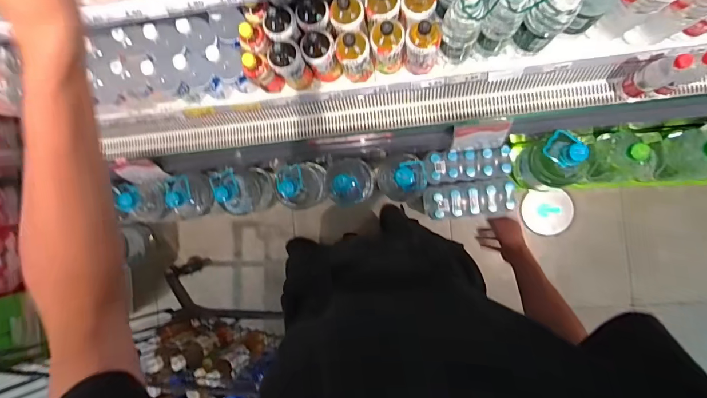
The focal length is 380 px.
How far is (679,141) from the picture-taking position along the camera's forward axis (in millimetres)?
1197

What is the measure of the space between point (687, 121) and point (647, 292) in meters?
0.63

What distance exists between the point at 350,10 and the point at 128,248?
4.121ft

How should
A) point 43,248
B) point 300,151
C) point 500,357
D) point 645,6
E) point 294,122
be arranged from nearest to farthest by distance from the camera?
1. point 43,248
2. point 500,357
3. point 645,6
4. point 294,122
5. point 300,151

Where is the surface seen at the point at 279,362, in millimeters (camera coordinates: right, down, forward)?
(-100, 218, 522)

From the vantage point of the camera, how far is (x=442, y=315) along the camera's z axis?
1.731 ft

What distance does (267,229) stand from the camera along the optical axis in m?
1.59

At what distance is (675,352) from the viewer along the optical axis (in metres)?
0.35

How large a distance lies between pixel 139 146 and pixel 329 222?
72.6cm

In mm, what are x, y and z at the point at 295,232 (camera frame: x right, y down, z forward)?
(-244, 138, 1608)

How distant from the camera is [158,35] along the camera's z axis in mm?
953

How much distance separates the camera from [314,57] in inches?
36.87

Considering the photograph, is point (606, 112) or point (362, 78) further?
point (606, 112)

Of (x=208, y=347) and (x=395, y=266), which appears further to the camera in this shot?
(x=208, y=347)

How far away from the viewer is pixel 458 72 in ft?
3.52

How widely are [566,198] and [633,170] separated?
0.751 feet

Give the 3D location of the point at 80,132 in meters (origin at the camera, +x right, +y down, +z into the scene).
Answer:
(-0.201, -0.049, 0.278)

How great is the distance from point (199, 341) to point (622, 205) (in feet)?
4.70

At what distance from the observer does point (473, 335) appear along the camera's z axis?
0.51 m

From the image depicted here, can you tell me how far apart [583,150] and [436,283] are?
29.37 inches

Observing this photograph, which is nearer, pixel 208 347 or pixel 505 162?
pixel 208 347

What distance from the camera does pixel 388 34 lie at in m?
0.89

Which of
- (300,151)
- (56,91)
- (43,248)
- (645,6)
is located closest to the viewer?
(56,91)
